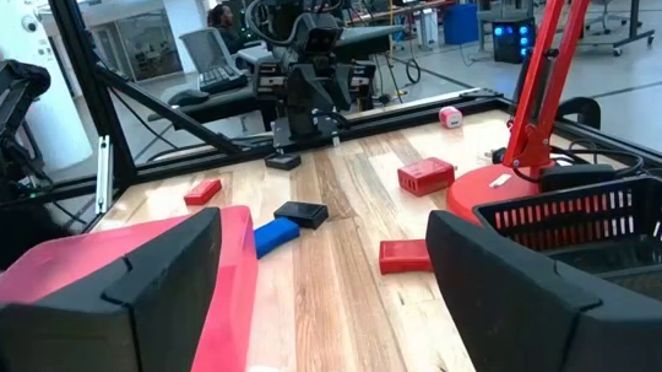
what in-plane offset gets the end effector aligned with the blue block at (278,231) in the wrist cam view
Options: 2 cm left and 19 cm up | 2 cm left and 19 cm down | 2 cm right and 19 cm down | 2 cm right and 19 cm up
2 cm left and 19 cm down
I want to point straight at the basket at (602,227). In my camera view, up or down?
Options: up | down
down
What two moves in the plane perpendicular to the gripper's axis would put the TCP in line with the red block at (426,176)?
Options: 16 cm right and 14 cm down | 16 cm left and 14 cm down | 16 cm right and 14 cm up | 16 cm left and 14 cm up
16 cm right and 14 cm down
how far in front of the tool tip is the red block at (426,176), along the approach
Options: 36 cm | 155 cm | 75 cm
36 cm
